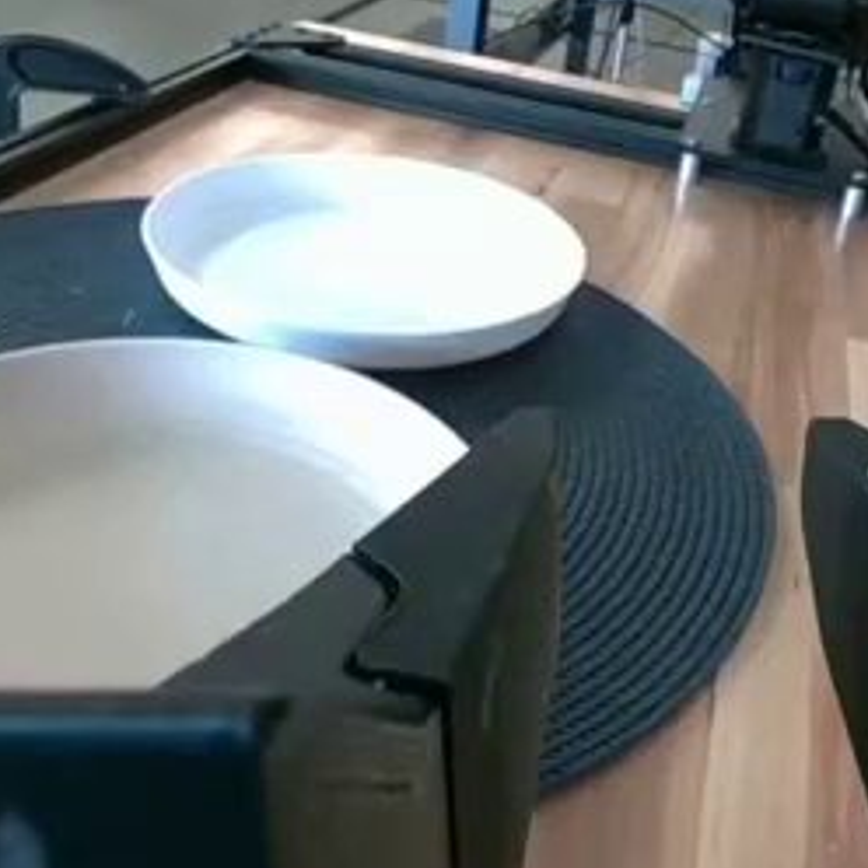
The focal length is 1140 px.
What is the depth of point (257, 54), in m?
0.797
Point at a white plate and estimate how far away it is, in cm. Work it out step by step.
Pixel: (379, 264)
Edges: (152, 260), (582, 260)
Size in the image = 582 - 152 = 430 px
True size ≈ 18.5 cm
Distance from the camera = focal length × true size / size in the image = 1140 × 18.5 / 430 = 49.0 cm
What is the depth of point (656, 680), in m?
0.323
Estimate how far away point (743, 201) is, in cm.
72.1
